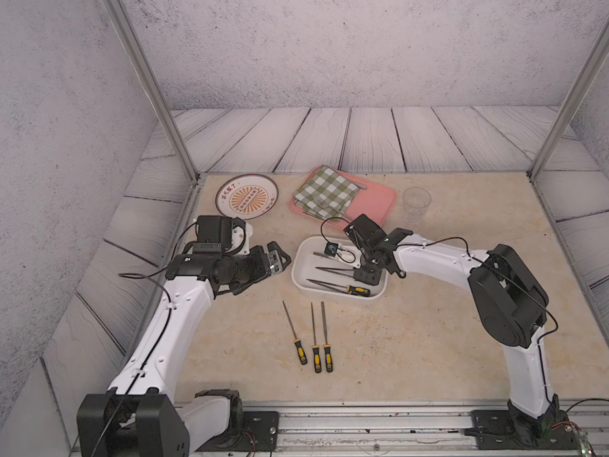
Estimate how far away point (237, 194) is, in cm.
117.5
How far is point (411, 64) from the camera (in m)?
0.982
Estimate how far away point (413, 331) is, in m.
0.889
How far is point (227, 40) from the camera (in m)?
0.929
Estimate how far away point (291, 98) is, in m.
1.056
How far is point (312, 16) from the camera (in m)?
0.886
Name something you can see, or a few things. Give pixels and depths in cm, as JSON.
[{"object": "round patterned plate", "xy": [248, 195], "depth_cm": 117.5}, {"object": "clear plastic cup", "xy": [415, 199], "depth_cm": 111.8}, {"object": "metal base rail", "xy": [261, 437], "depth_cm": 73.7}, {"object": "green checkered cloth", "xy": [326, 193], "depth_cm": 116.0}]
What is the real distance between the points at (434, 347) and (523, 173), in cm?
71.6
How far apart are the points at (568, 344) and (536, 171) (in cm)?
59.0
